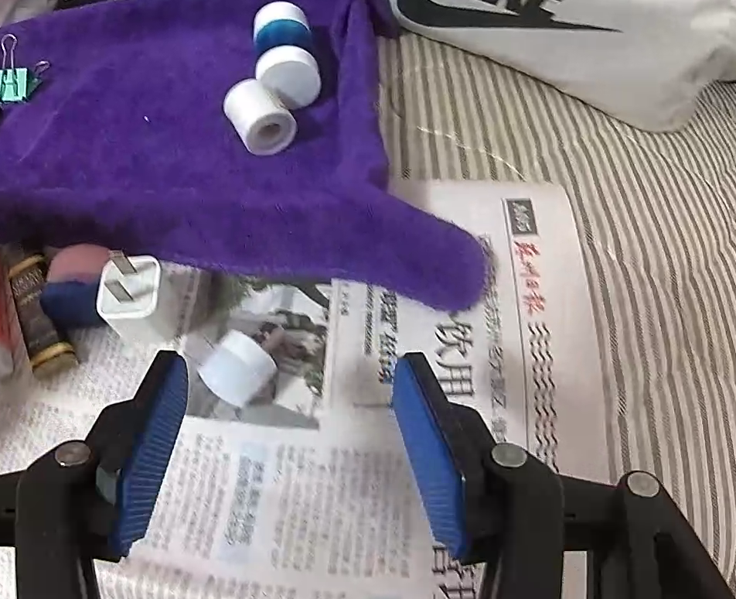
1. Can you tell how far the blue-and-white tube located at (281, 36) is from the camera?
0.240 m
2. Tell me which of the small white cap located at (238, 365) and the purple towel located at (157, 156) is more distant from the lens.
the purple towel
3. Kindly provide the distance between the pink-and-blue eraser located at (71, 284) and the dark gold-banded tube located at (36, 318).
0.030 m
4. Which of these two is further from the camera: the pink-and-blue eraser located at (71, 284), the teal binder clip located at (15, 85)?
the teal binder clip
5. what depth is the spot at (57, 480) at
0.061 m
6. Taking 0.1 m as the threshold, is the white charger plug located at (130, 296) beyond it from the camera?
yes
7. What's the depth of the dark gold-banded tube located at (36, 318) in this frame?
0.180 m
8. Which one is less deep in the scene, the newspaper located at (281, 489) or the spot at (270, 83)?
the newspaper located at (281, 489)
